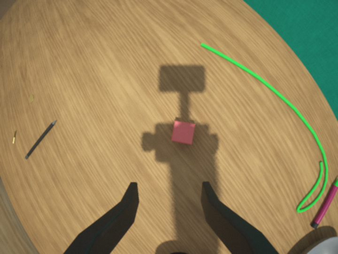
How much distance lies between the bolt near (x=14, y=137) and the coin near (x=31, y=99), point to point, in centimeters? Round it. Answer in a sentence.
The Euclidean distance from the bolt near (x=14, y=137) to the coin near (x=31, y=99) measures 11 cm.
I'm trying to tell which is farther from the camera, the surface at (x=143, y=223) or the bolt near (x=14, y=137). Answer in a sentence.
Of the surface at (x=143, y=223) and the bolt near (x=14, y=137), the more distant from the viewpoint is the bolt near (x=14, y=137).
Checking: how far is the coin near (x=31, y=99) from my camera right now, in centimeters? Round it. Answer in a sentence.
The distance between the lens and the coin near (x=31, y=99) is 31 cm.
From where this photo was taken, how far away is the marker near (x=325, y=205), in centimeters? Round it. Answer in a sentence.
Relative to the camera, the marker near (x=325, y=205) sits at a depth of 20 cm.
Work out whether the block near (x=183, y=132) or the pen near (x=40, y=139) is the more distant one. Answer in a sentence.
From the camera's viewpoint, the farther of the block near (x=183, y=132) and the pen near (x=40, y=139) is the pen.
